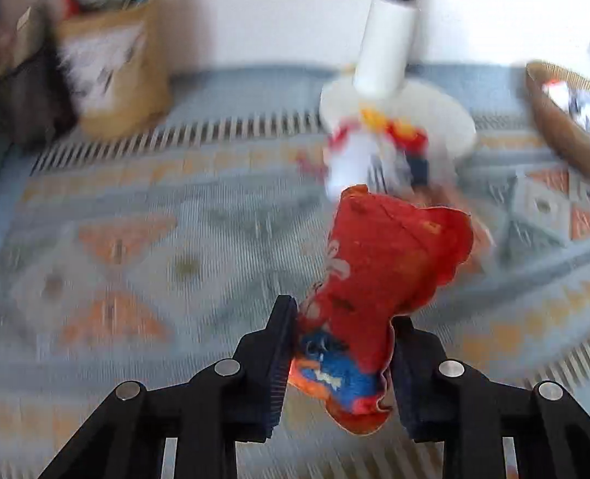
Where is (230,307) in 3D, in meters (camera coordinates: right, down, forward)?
(-0.037, 0.038, 0.185)

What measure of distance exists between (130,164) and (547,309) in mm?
341

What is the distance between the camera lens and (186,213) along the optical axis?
0.737ft

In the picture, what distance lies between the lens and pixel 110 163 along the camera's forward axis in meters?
0.254

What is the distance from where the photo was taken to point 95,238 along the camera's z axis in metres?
0.207

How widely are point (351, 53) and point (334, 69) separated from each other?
0.028 metres

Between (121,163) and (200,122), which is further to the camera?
(200,122)

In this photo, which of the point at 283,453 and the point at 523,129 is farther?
the point at 523,129

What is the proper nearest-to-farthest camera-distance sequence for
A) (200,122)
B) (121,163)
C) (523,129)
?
(121,163)
(200,122)
(523,129)

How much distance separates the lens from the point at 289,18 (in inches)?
11.68

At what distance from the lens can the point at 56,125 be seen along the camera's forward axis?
0.264 meters

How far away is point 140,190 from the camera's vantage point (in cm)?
23.6

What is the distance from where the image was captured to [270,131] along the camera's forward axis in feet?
0.929

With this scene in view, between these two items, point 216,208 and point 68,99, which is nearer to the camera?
point 216,208

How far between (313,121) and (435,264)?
0.222 m

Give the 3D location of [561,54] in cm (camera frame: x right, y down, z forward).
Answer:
(42.7, -30.0, 35.4)

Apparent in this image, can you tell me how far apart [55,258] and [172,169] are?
11.6cm

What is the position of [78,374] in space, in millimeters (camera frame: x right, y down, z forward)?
(-125, 78, 151)

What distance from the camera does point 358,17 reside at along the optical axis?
11.93 inches

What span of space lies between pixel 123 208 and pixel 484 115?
0.387 meters

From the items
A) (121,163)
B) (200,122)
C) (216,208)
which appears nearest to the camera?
(216,208)

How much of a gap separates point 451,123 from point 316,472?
0.306 metres

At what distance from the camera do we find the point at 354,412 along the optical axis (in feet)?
0.305
